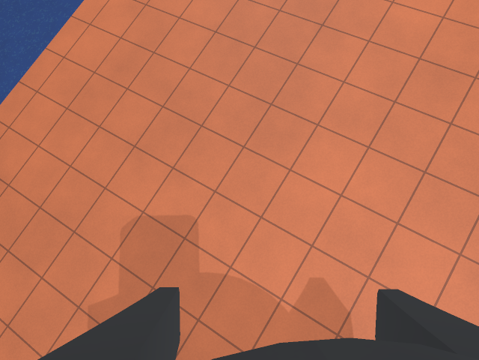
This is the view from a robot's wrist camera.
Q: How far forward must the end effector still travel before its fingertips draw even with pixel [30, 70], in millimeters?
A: Estimated 177 millimeters.
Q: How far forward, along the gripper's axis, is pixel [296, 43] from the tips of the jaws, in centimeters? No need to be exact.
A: Estimated 14 centimeters.
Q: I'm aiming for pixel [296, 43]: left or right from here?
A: Right, judging by the image.
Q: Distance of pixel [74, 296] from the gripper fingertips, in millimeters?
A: Looks like 142 millimeters.
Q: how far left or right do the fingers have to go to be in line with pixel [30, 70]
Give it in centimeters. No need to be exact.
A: Maybe 16 centimeters to the left.
